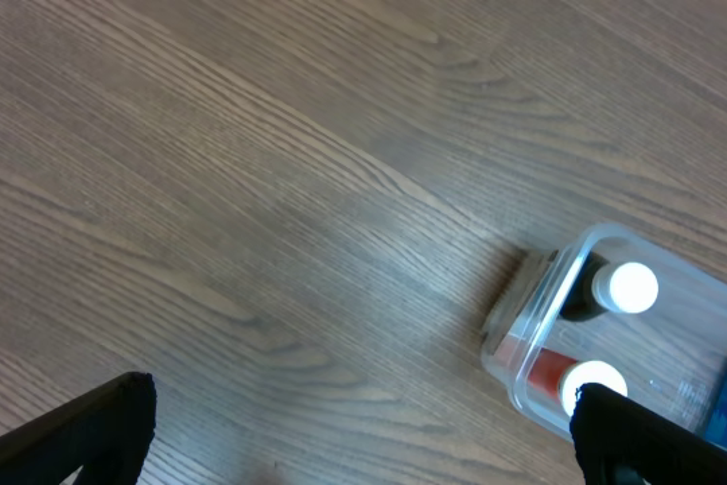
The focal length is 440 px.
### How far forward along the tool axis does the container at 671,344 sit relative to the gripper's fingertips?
22.7 centimetres.

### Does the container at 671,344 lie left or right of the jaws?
Right.

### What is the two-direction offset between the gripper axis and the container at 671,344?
26.6 centimetres right and 17.0 centimetres down.

